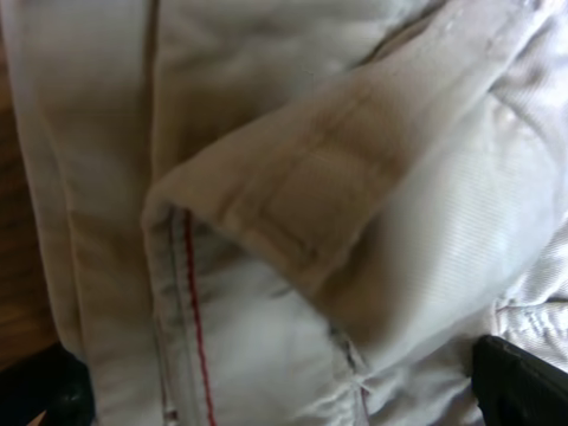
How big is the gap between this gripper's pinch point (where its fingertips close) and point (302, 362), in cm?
0.5

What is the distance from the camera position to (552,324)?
0.099 m

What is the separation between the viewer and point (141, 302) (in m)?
0.089

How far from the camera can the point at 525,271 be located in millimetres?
95

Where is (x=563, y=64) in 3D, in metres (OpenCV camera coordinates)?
(0.066, -0.035, 0.088)

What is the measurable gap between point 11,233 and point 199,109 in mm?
52

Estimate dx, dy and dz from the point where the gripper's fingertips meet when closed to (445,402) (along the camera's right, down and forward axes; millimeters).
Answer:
(40, 15, 2)

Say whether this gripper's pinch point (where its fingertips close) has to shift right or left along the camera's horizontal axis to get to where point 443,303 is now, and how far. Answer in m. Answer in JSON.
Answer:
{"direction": "right", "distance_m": 0.032}

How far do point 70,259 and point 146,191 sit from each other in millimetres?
24

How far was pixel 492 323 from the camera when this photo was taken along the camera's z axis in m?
0.097

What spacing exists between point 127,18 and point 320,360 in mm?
88

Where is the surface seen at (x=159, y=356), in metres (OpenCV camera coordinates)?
(-0.029, 0.034, 0.091)

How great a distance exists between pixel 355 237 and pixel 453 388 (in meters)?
0.053

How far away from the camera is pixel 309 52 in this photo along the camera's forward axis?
8.4cm

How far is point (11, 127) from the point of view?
3.27 inches

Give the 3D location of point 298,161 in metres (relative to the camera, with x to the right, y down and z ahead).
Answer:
(0.003, -0.011, 0.079)

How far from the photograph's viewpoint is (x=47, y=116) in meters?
0.082

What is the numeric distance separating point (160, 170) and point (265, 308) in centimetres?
3.9

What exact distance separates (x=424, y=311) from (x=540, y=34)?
0.227 ft

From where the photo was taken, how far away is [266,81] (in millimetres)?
85

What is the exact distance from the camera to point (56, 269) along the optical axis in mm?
89
